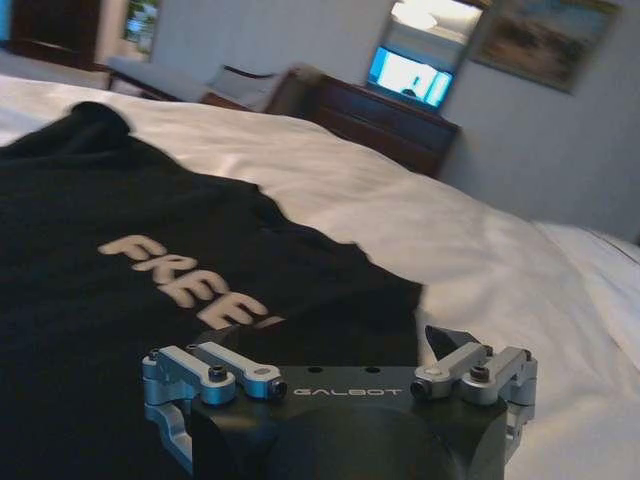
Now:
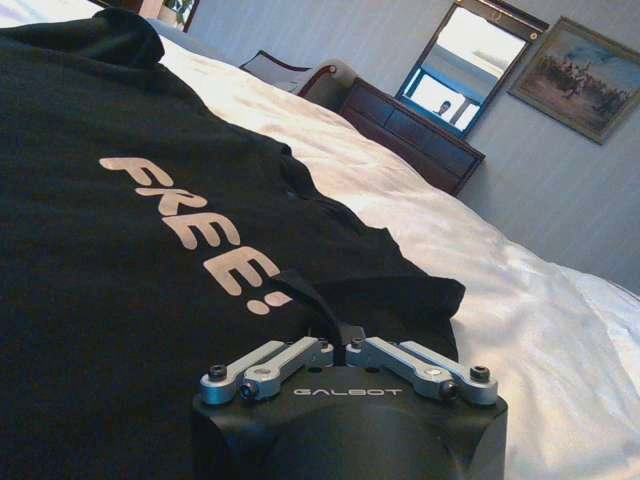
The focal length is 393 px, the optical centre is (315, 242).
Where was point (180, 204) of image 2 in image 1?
[172, 270]
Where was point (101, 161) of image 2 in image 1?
[100, 249]
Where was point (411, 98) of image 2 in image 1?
[380, 82]
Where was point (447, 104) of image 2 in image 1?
[417, 79]
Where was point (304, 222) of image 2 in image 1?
[278, 256]
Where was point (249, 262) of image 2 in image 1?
[238, 306]
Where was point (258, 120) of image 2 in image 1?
[228, 158]
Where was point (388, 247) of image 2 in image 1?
[359, 259]
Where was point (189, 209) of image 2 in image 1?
[181, 272]
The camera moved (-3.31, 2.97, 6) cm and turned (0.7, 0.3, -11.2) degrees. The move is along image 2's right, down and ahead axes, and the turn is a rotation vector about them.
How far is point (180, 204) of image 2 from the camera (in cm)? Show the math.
In image 1: (172, 270)
Lens distortion: small
Without the rotation = (172, 270) rotated by (-0.7, -0.3, 11.2) degrees = (166, 246)
Disparity in y = 246 - 204 = 42 px
Pixels from centre = 246 - 242 = 4 px
Depth = (focal length * move down - pixels from centre * move ahead) / disparity = (393 * 2.97 - 4 * 6) / 42 = (1167.21 - 24) / 42 = 1143.21 / 42 = 27.2 cm
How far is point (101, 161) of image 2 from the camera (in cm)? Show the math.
In image 1: (100, 249)
Lens distortion: small
Without the rotation = (100, 249) rotated by (-0.7, -0.3, 11.2) degrees = (100, 212)
Disparity in y = 212 - 161 = 51 px
Pixels from centre = 212 - 242 = -30 px
Depth = (focal length * move down - pixels from centre * move ahead) / disparity = (393 * 2.97 - (-30) * 6) / 51 = (1167.21 - (-180)) / 51 = 1347.21 / 51 = 26.4 cm
